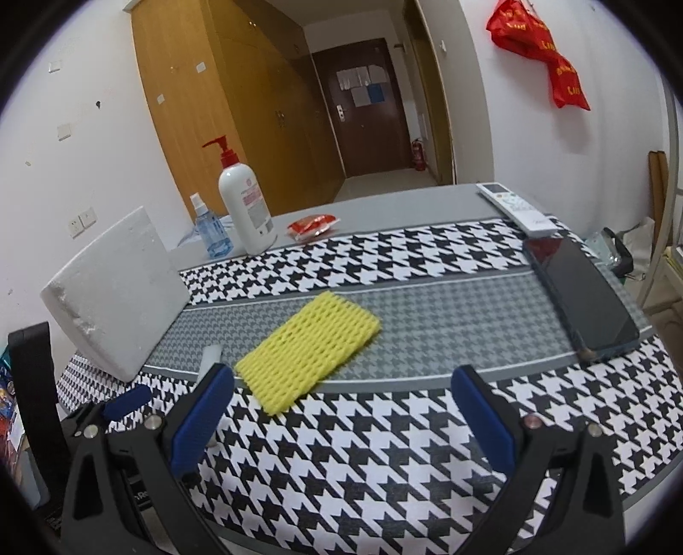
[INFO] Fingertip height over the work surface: 0.06 m
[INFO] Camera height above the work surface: 0.16 m
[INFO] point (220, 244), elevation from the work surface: 0.02 m
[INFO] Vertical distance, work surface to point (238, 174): 0.13 m
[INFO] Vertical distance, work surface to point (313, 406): 0.00 m
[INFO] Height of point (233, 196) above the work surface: 0.10 m
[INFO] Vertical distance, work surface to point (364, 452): 0.00 m
